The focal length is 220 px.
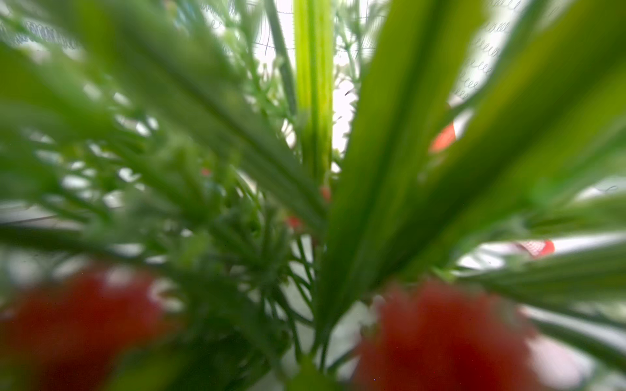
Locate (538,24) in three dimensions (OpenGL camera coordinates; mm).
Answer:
(77, 52, -73)

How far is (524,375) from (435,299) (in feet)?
0.084

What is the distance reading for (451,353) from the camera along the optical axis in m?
0.065

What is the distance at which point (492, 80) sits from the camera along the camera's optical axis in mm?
78

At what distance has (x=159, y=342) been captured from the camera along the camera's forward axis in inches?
2.85

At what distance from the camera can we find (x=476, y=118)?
80 mm

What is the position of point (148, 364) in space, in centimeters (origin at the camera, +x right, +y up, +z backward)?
(-4.9, -4.9, -6.6)

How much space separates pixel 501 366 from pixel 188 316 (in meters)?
0.103

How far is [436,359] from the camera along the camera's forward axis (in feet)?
0.213

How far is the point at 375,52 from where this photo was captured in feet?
0.239

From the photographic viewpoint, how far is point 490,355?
0.205ft

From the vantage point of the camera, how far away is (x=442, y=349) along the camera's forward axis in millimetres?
66

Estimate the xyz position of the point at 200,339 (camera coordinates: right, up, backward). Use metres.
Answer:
(-0.045, -0.057, -0.091)

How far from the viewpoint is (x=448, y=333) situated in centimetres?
7.1
